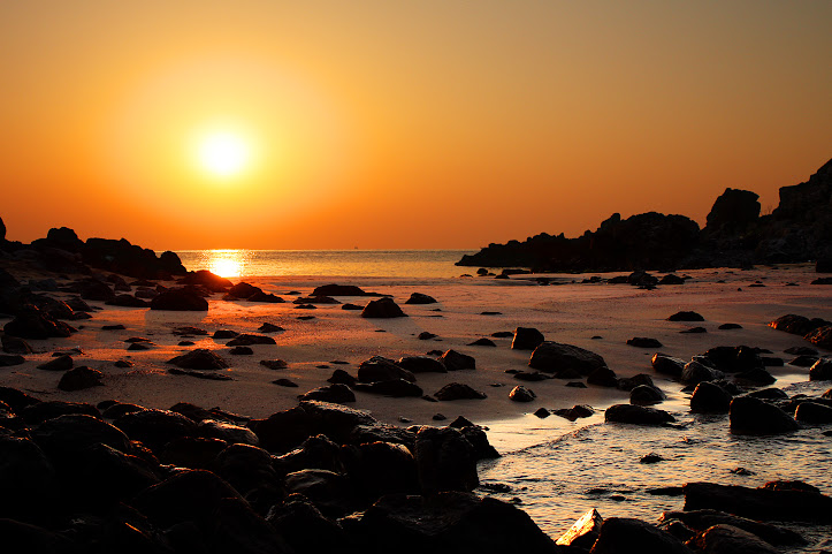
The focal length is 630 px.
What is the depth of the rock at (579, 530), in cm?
371.8
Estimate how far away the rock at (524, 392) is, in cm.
776.2
